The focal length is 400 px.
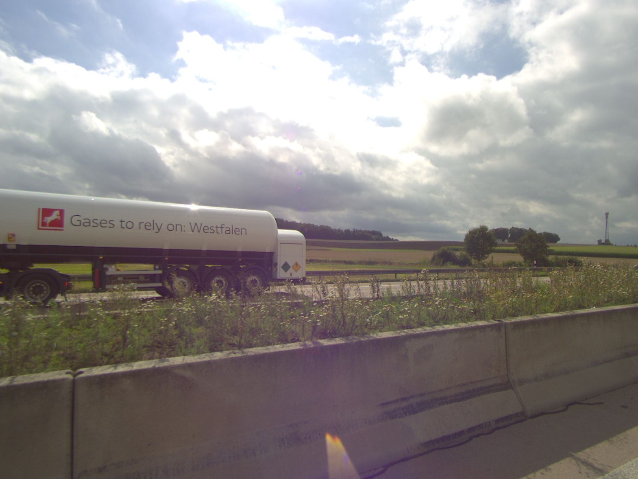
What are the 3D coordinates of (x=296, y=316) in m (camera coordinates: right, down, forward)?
(-0.20, 0.63, 3.39)

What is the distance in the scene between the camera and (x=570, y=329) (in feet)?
14.5

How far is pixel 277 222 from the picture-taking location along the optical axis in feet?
51.4

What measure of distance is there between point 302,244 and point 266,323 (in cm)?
1342

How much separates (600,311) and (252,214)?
12.1 metres

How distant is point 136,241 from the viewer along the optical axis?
1300 centimetres

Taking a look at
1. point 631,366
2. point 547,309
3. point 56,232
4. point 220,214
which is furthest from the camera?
point 220,214

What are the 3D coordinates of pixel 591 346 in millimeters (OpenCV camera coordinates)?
(3084, 1162, 4603)

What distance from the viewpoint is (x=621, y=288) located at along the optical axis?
5510mm

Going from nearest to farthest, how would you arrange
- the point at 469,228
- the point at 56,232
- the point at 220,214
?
the point at 56,232
the point at 220,214
the point at 469,228

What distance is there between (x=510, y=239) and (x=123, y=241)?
74.2 metres

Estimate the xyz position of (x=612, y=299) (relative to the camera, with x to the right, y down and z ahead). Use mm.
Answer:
(3994, 790, 5561)

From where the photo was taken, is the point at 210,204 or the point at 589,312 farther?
the point at 210,204

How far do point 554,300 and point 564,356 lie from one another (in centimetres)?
58

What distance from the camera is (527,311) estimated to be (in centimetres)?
435

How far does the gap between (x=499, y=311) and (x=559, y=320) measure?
77cm

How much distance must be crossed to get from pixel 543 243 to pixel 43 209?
76817 mm

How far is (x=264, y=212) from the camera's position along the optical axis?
15646 millimetres

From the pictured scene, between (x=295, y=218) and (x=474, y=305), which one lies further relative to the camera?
(x=295, y=218)

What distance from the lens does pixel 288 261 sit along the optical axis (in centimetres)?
1631

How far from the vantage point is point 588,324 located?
463 centimetres

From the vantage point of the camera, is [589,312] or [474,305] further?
[589,312]

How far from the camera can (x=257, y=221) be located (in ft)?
49.9
